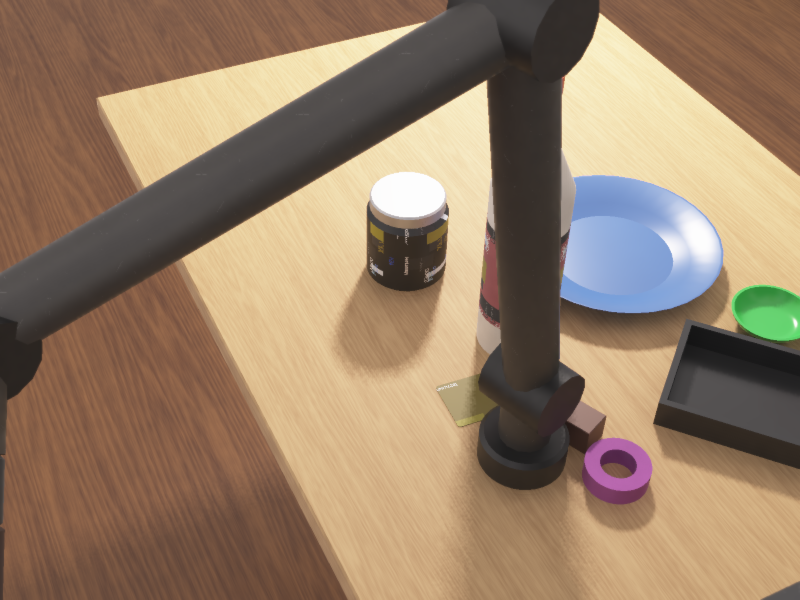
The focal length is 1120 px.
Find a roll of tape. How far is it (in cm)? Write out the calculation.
Position in the image: (613, 485)
Edge pixels: (583, 464), (650, 477)
Size in the image = √((650 − 583)² + (477 − 464)²) = 68 px
Physical size ≈ 5.8 cm
Depth = focal length × physical size / size in the image = 1120 × 5.8 / 68 = 95.5 cm
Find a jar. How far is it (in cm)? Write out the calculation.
Position in the image: (406, 231)
Edge pixels: (407, 172), (407, 290)
Size in the image = 290 − 172 = 118 px
Physical size ≈ 12.0 cm
Depth = focal length × physical size / size in the image = 1120 × 12.0 / 118 = 113.9 cm
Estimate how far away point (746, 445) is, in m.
1.00
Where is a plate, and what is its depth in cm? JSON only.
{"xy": [637, 247], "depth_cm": 121.0}
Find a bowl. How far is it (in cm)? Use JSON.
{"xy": [768, 313], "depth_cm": 113.8}
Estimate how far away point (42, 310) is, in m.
0.65
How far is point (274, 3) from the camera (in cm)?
321.5
